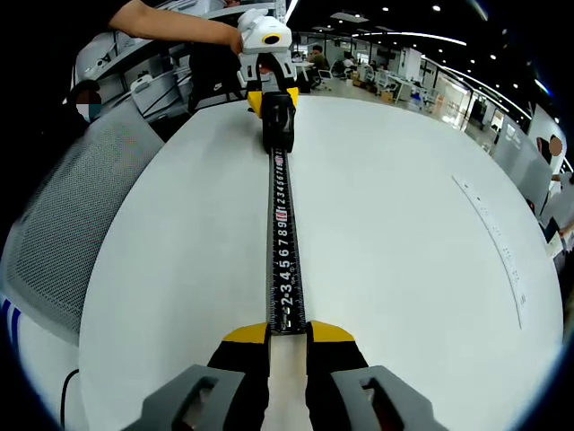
lens-to-blade seen at 284,261 distance: 14.6 cm
depth at the spot at 411,97: 295.6 cm
the case seen at 277,115 z distance from camera: 22.6 cm
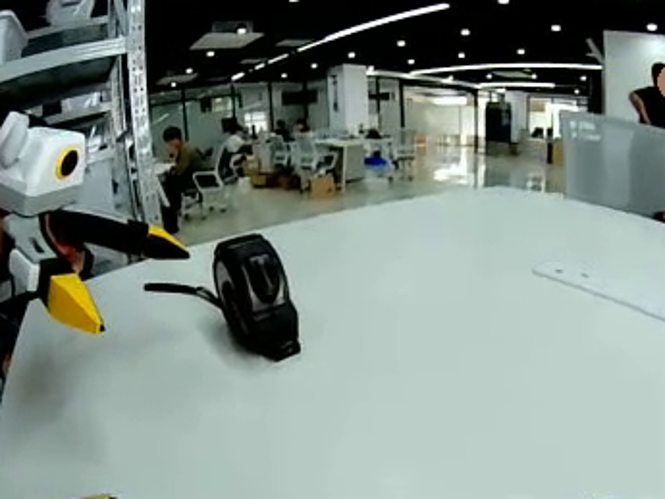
lens-to-spot at 399,124 distance: 528.9 cm
depth at the tape measure seen at 257,293: 30.9 cm
the spot at 592,322 z distance from camera: 31.2 cm
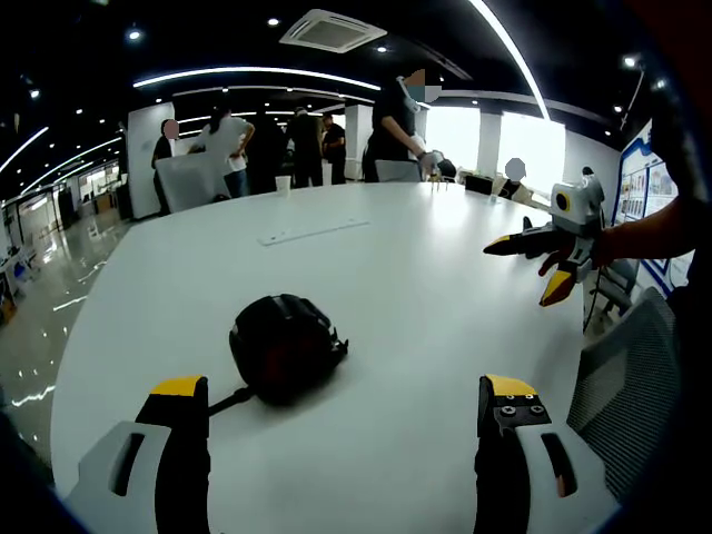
lens-to-cup seen at 282,183 distance: 91.5 cm
depth at the spot at 413,373: 22.5 cm
the tape measure seen at 284,345 z distance from camera: 16.1 cm
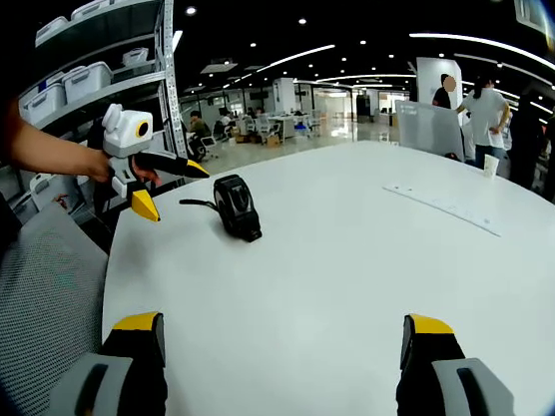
lens-to-tape measure seen at 237,207 distance: 30.8 cm
depth at the spot at 255,46: 368.7 cm
the spot at 213,119 z distance from camera: 517.5 cm
